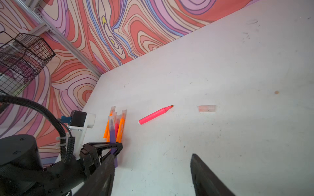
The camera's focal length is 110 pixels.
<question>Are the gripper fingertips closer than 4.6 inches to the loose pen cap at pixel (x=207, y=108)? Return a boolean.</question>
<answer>false</answer>
